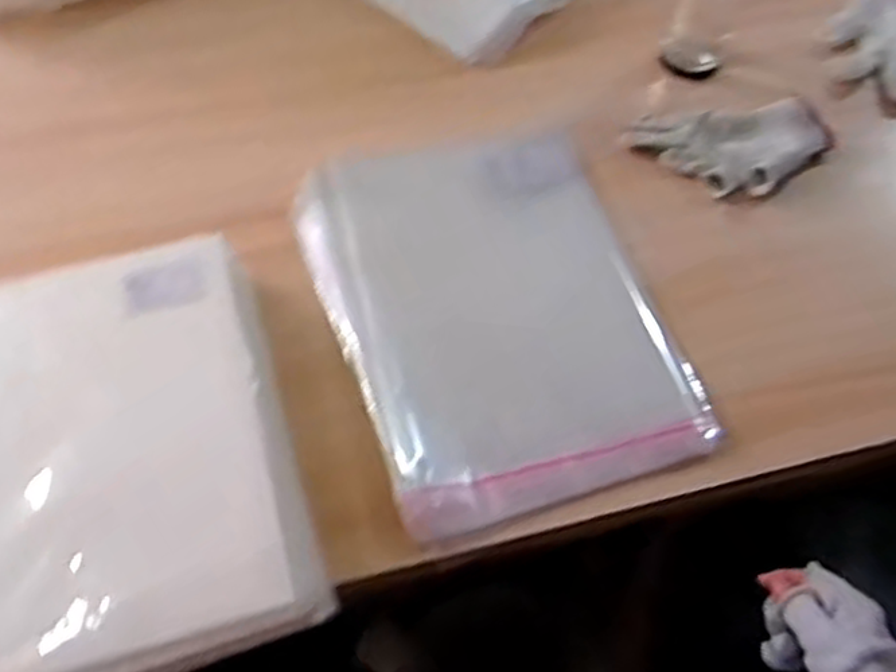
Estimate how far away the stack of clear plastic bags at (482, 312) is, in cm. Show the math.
Opposite edges: (436, 147), (569, 499)
Physical size: about 31.5 cm
Size in the image = sqrt((569 - 436)^2 + (499 - 147)^2) = 376 px
Focal length: about 860 px
Depth = focal length * physical size / size in the image = 860 * 31.5 / 376 = 72.0 cm
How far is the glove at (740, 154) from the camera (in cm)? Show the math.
Opposite edges: (625, 145), (820, 118)
Physical size: about 18.5 cm
Size in the image = sqrt((820 - 625)^2 + (145 - 118)^2) = 197 px
Depth = focal length * physical size / size in the image = 860 * 18.5 / 197 = 80.8 cm
